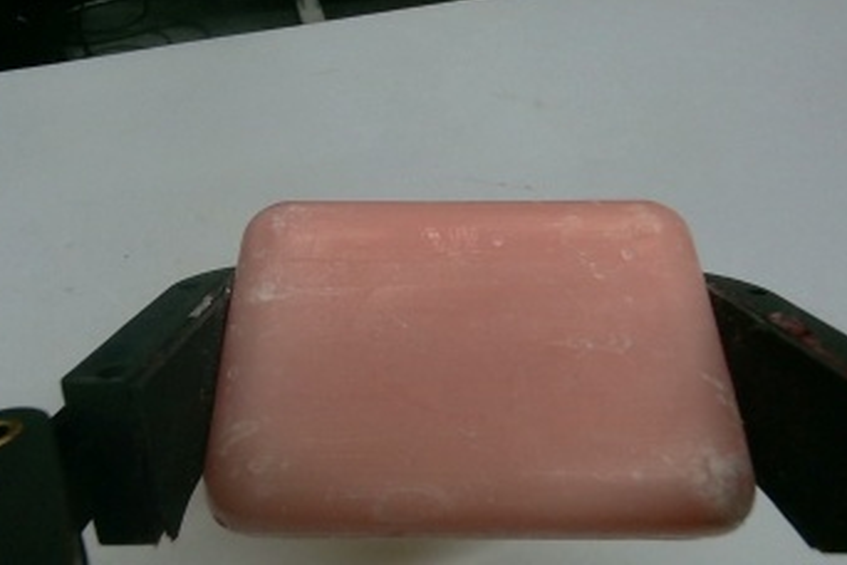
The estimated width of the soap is 1.8 inches.
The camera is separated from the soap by 2.8 inches.
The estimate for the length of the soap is 2.8 inches.
